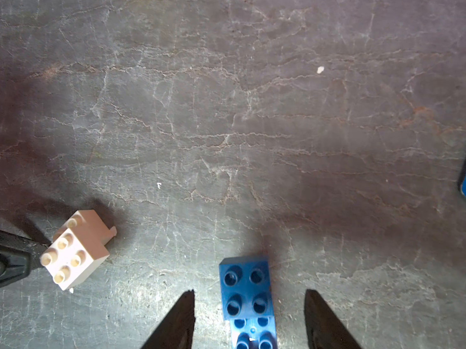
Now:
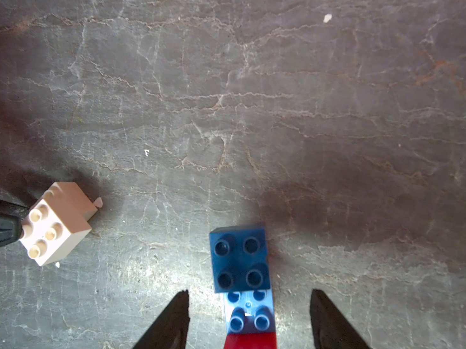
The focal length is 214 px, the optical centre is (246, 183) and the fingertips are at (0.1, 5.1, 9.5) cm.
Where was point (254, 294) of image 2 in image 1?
[258, 320]
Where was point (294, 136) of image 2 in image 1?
[293, 172]
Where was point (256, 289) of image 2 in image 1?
[260, 315]
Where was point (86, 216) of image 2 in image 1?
[103, 243]
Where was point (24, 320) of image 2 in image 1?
[36, 345]
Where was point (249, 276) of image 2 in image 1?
[254, 304]
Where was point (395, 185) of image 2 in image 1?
[384, 217]
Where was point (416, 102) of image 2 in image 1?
[400, 143]
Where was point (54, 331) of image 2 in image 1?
out of view
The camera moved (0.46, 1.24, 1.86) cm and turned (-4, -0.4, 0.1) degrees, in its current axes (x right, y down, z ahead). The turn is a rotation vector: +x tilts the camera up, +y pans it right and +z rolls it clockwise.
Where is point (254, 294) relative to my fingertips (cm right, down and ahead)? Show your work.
Match in image 1: (258, 320)
Lens distortion: small
Corrected for the turn = (258, 320) rotated by (4, 0.4, -0.1) degrees = (259, 300)
Shift in y = 300 - 294 = 6 px, too small to triangulate
Estimated depth ≈ 13.2 cm
Right of the camera ≈ 0.5 cm
Down from the camera ≈ 6.4 cm
From the fingertips = (right, down, depth) - fingertips = (0.5, 6.4, 13.2) - (0.1, 5.1, 9.5) = (0.4, 1.3, 3.7) cm
Would closing now pinch that exact spot? no
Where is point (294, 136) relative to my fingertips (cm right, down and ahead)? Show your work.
Match in image 1: (293, 172)
Lens distortion: small, but non-square pixels can throw off triangulation
Estimated depth ≈ 17.5 cm
Right of the camera ≈ 3.9 cm
Down from the camera ≈ -3.6 cm
From the fingertips = (right, down, depth) - fingertips = (3.9, -3.6, 17.5) - (0.1, 5.1, 9.5) = (3.8, -8.7, 8.0) cm
Would closing now pinch that exact spot? no
